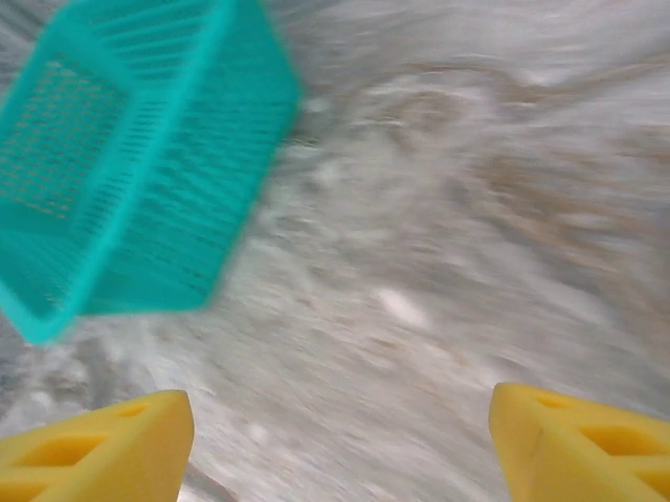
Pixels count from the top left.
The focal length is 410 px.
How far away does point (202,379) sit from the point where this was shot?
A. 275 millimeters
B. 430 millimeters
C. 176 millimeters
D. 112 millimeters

A

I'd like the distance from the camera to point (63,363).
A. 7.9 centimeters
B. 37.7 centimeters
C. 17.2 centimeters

B

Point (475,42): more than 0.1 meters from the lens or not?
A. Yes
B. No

A

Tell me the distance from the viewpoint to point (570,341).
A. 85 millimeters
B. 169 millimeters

B

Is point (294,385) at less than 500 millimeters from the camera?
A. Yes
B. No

A

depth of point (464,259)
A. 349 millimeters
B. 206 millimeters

B

